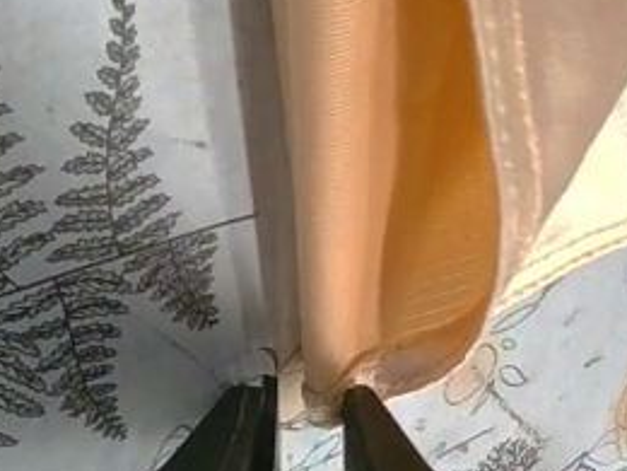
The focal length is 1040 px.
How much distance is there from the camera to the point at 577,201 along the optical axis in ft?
0.580

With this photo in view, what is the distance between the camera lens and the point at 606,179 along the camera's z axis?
7.07 inches

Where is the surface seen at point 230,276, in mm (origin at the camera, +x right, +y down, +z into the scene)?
(-11, 5, 138)

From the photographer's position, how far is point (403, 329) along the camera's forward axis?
6.14 inches

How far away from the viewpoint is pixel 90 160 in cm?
11.6

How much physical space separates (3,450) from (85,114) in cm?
4.4

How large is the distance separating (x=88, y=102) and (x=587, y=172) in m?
0.094

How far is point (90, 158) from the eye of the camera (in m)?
0.116

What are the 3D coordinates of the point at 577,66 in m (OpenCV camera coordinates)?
(0.040, -0.026, 0.158)

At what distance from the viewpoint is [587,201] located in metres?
0.179

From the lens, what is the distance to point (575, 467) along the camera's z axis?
9.02 inches

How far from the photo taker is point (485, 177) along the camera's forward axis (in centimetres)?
15.1

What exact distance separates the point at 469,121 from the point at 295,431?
2.16 inches

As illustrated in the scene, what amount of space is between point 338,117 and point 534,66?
1.50 inches

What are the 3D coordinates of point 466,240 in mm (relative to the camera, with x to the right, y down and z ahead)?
(23, 1, 154)

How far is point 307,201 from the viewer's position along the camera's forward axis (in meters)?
0.135

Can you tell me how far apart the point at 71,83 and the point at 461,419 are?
10.8 centimetres
